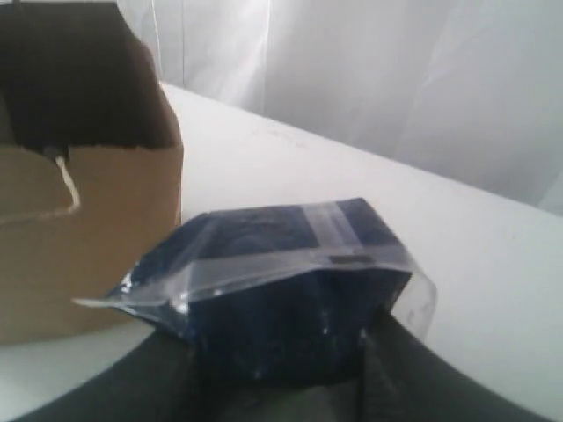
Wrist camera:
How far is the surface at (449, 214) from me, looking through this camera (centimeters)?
63.7
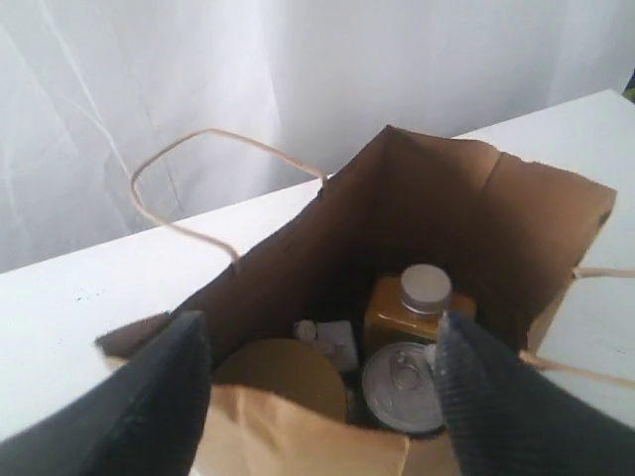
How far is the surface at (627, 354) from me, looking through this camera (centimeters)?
45.1
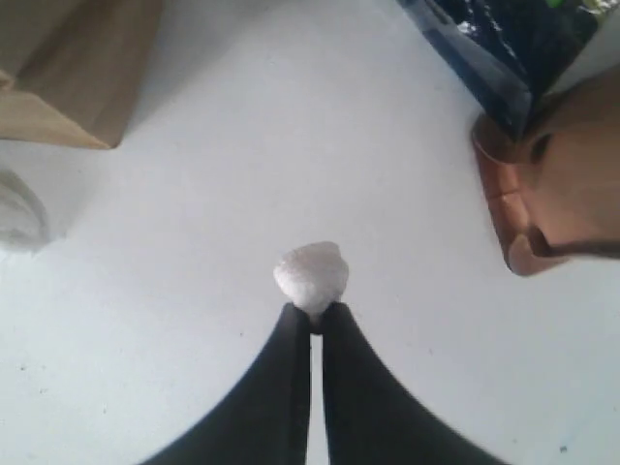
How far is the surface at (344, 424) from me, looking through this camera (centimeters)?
6.8
